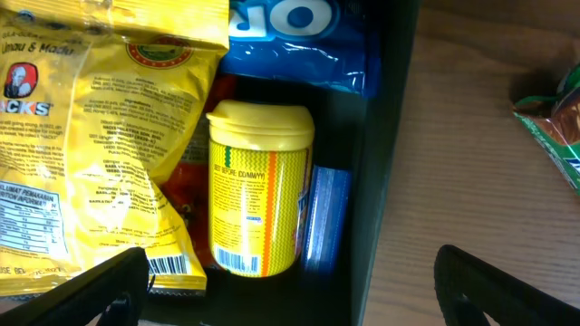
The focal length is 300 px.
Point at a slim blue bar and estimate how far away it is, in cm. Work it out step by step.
Pixel: (326, 217)
Edge pixels: (310, 218), (342, 222)
Size in pixels = √((342 - 310)² + (222 - 218)²) = 32 px
True size ≈ 1.8 cm
Distance = focal length × true size / size in pixels = 300 × 1.8 / 32 = 16.9 cm
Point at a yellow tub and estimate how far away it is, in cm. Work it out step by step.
Pixel: (258, 186)
Edge pixels: (261, 104), (261, 276)
Size in pixels = 276 - 104 = 172 px
True size ≈ 8.9 cm
Distance = focal length × true size / size in pixels = 300 × 8.9 / 172 = 15.5 cm
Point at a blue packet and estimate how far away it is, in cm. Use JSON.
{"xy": [299, 36], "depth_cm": 14.0}
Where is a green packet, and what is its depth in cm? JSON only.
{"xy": [553, 118], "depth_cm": 15.5}
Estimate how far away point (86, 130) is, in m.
0.121
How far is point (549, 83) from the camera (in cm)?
17.0
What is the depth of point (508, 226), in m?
0.193
